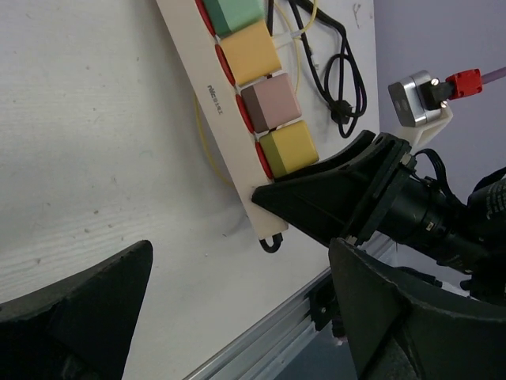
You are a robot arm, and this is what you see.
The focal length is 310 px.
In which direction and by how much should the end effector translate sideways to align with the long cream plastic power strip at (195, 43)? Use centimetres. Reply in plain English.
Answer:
The side-to-side move that centers the gripper on the long cream plastic power strip at (195, 43) is 4 centimetres to the left.
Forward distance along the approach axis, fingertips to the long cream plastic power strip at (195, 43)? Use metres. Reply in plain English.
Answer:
The long cream plastic power strip at (195, 43) lies ahead of the gripper tips, along the gripper axis, by 0.17 metres.
